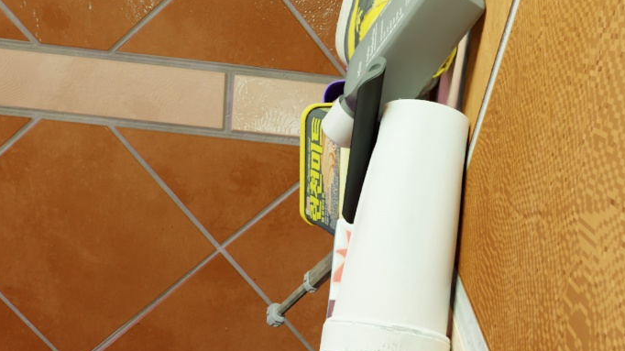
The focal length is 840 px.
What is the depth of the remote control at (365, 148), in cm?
65.7
